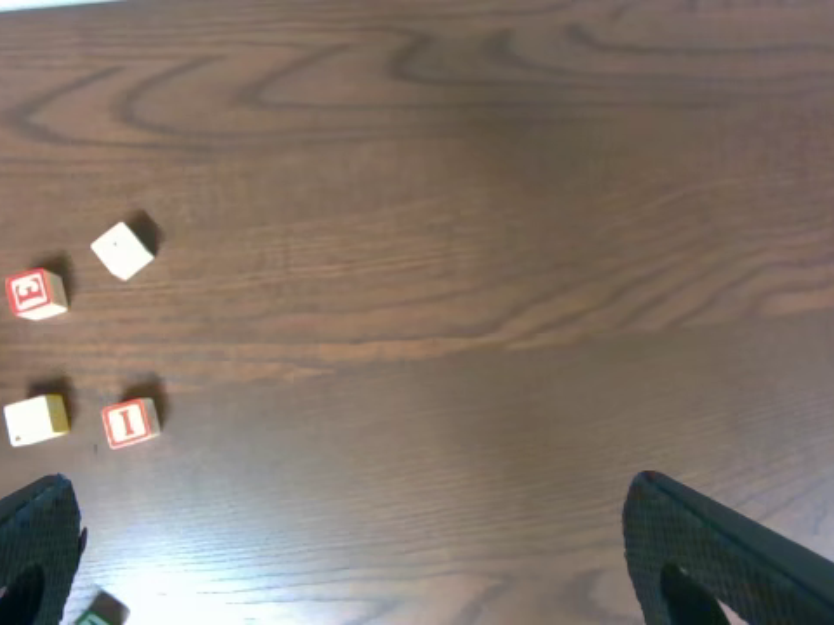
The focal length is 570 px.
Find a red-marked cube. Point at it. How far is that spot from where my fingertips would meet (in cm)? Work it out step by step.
Where the fingertips would meet: pixel (342, 517), depth: about 9.5 cm
Red-marked cube: pixel (131, 422), depth: about 41.6 cm
Forward = object depth - fingertip depth = 41.6 - 9.5 = 32.1 cm
Right of the fingertips: about -15.7 cm
Down from the fingertips: about 4.8 cm
Straight-line distance = sqrt(forward^2 + right^2 + down^2) = sqrt(32.1^2 + (-15.7)^2 + 4.8^2) = 36.1 cm
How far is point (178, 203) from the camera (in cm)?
47.3
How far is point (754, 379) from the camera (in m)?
0.47
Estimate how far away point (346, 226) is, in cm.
47.5
